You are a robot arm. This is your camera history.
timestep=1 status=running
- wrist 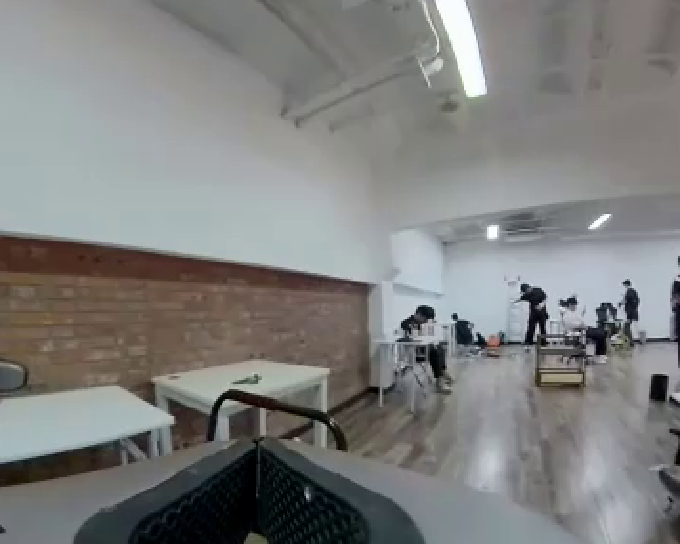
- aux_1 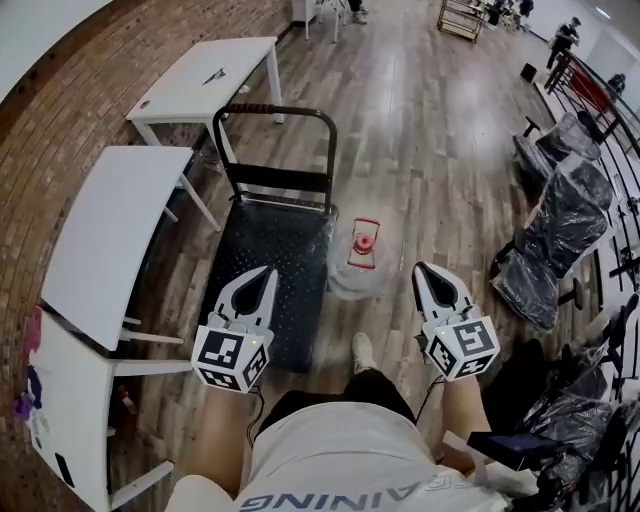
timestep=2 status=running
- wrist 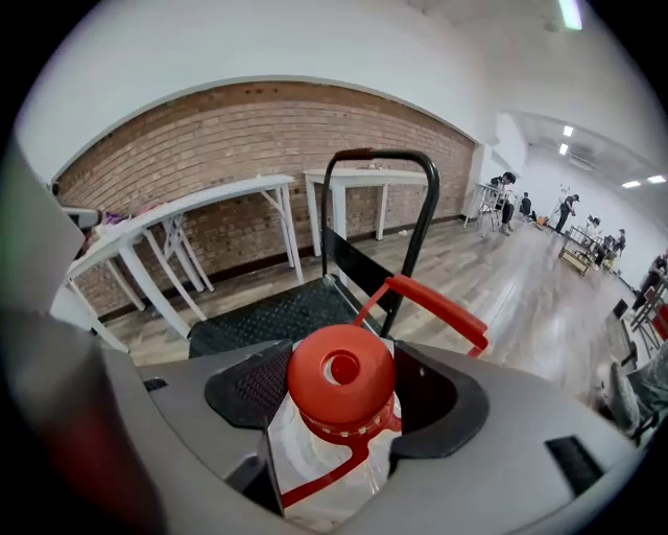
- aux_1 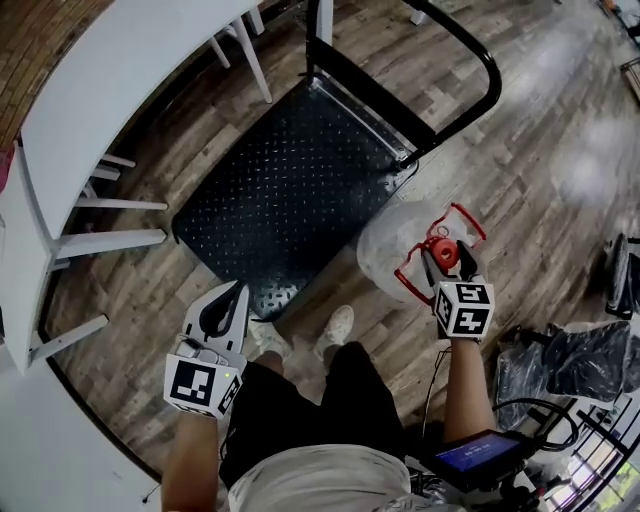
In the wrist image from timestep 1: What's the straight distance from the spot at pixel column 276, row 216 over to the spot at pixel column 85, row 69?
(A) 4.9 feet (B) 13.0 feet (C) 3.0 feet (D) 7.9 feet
(A) 4.9 feet
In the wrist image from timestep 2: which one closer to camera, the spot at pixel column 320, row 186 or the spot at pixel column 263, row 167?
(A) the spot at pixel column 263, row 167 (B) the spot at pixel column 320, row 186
(A) the spot at pixel column 263, row 167
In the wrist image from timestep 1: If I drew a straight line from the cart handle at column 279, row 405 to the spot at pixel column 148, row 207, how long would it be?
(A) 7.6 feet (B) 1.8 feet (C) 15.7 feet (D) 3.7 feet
(D) 3.7 feet
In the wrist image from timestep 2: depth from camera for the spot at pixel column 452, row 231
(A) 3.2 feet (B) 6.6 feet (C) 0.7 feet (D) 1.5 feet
(B) 6.6 feet
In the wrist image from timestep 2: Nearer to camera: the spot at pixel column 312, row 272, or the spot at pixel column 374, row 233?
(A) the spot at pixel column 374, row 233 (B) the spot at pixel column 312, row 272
(B) the spot at pixel column 312, row 272
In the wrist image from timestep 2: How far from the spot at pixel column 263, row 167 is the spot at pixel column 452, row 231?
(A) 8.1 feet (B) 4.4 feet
(A) 8.1 feet
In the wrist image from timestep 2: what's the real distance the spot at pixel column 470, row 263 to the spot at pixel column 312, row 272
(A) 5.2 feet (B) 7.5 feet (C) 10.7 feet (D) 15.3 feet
(A) 5.2 feet
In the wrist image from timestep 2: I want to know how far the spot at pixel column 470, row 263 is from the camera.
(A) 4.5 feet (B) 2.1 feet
(A) 4.5 feet
